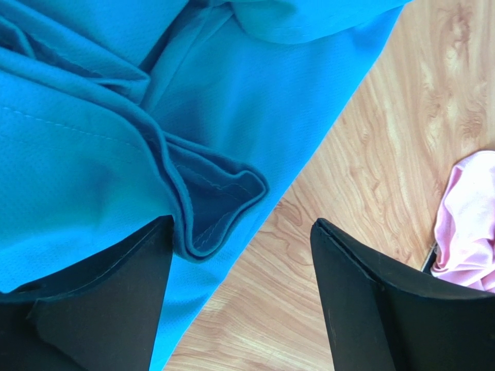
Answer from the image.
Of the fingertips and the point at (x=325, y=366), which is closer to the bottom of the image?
the point at (x=325, y=366)

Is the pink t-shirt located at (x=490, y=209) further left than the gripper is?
no

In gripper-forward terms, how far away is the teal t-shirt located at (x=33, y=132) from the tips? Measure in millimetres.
around 9 mm

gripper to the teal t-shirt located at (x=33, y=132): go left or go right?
left

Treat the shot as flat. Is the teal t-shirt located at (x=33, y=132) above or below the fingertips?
above

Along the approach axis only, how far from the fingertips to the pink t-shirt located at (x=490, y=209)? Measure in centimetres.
around 13.1 cm

